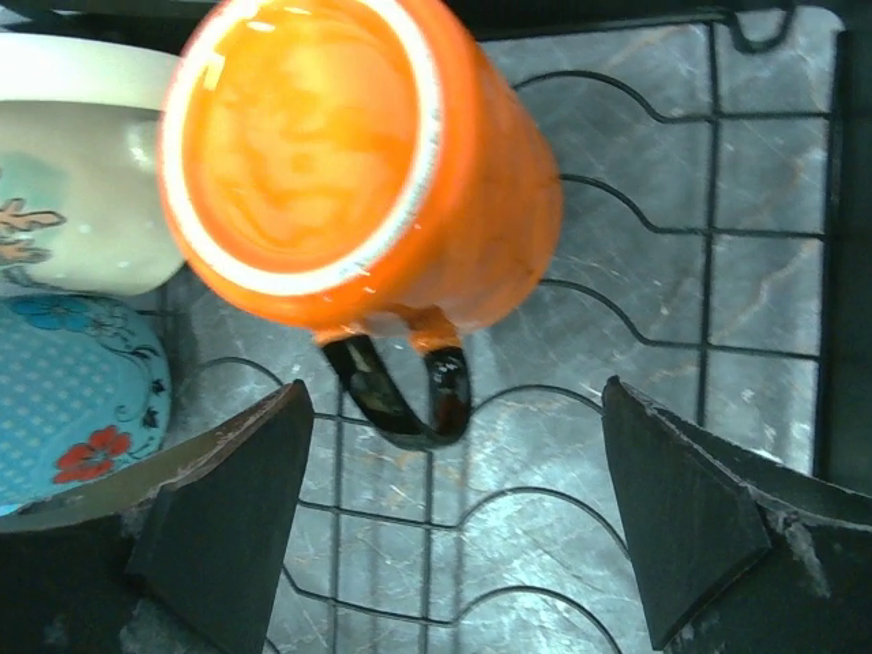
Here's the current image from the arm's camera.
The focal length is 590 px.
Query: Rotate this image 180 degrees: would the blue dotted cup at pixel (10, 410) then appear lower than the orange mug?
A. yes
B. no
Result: B.
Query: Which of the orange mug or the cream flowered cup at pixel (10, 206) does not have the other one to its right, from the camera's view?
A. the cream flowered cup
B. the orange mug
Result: B.
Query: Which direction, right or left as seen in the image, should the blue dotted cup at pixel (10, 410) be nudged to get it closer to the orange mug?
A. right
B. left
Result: A.
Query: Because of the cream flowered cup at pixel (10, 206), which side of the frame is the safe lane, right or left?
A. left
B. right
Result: B.
